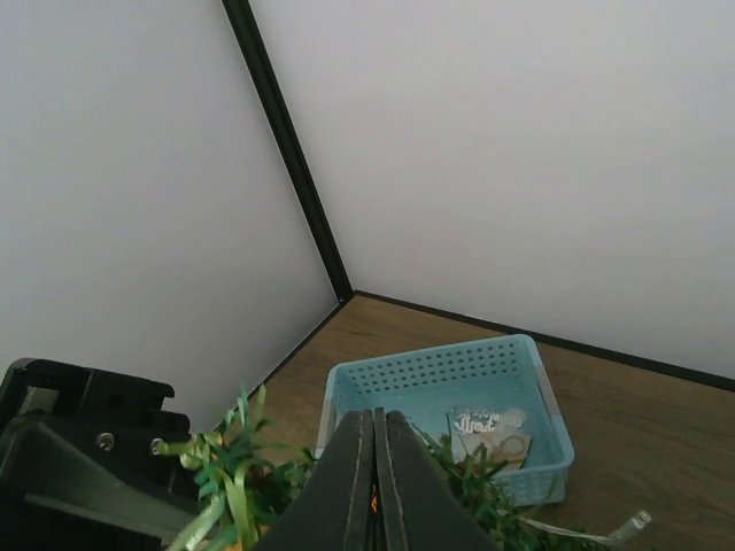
**Question:** Is the surface at [314, 401] nearer to the point the photo was taken from than the surface at [610, 288]? Answer yes or no.
**Answer:** no

**Question:** the depth at the surface at [666, 385]? Report lengths in inches.
**Answer:** 23.4

**Question:** So how much further back is the surface at [335, 148] than the surface at [730, 320], then? Report lengths in inches.
**Answer:** 9.2

**Question:** How far is the surface at [617, 489] from where the picture was taken? Report lengths in inches.
**Answer:** 20.0

**Question:** Compute the depth of the surface at [664, 428] in camera coordinates. Report lengths in inches.
**Answer:** 21.6

